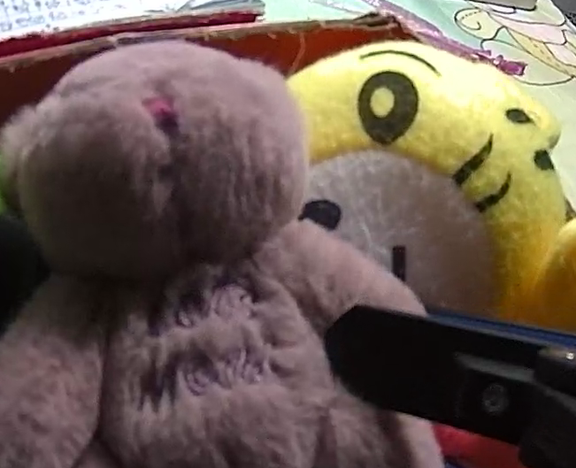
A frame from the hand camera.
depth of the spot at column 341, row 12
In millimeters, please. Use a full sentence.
From where the picture was taken, the spot at column 341, row 12 is about 469 millimetres away.
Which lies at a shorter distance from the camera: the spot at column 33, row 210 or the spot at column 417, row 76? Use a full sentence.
Measured from the camera, the closer of the spot at column 33, row 210 and the spot at column 417, row 76 is the spot at column 33, row 210.
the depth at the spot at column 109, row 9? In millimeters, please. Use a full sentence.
The spot at column 109, row 9 has a depth from the camera of 368 millimetres.
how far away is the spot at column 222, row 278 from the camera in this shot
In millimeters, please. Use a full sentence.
The spot at column 222, row 278 sits 119 millimetres from the camera.
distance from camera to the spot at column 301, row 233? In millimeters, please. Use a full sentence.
The scene depth at the spot at column 301, row 233 is 129 millimetres.
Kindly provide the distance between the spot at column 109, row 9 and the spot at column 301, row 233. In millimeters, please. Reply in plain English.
Straight-line distance, the spot at column 109, row 9 to the spot at column 301, row 233: 296 millimetres.
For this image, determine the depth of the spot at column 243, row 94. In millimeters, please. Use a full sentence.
The distance between the camera and the spot at column 243, row 94 comes out to 121 millimetres.
